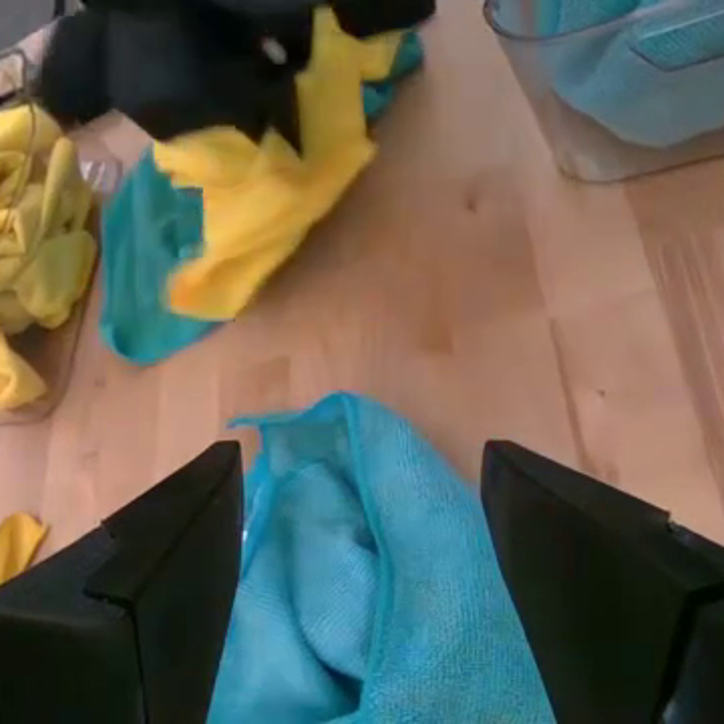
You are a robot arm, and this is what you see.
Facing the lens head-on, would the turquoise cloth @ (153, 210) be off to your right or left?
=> right
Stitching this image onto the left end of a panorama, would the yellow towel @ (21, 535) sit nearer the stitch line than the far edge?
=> no
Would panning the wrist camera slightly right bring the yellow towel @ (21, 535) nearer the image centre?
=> no
